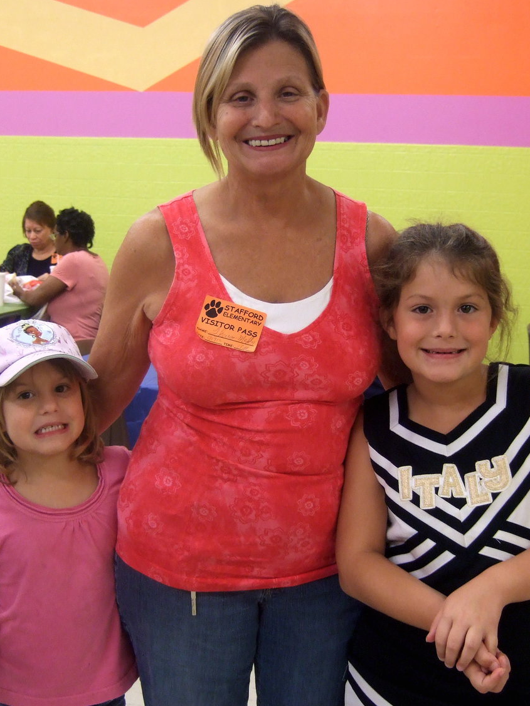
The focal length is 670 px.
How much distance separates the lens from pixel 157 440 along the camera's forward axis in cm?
123

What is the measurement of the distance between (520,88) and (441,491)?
14.5ft

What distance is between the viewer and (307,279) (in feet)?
3.94

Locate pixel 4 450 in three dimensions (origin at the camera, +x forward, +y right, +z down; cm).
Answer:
(130, -51, 19)

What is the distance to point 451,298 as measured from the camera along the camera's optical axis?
3.82 ft

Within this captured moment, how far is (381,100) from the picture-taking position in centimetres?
493

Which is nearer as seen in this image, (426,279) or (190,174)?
(426,279)

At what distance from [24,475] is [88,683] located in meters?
0.42

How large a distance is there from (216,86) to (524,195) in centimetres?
420

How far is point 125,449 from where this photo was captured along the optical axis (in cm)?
147

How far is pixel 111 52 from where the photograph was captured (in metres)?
5.33

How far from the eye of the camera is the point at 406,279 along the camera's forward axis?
1.19m

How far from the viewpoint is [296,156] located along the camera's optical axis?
1178mm

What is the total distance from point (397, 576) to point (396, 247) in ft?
1.90

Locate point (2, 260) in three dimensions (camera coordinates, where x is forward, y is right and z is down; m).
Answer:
(5.84, -2.31, -0.81)

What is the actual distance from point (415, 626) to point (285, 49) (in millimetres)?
1010

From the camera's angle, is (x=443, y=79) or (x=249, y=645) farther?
(x=443, y=79)

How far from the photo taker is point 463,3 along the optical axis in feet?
15.6

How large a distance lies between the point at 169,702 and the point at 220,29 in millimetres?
1199

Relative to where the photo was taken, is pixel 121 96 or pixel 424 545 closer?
pixel 424 545

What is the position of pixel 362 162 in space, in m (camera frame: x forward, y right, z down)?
(5.05, 0.74, -1.44)
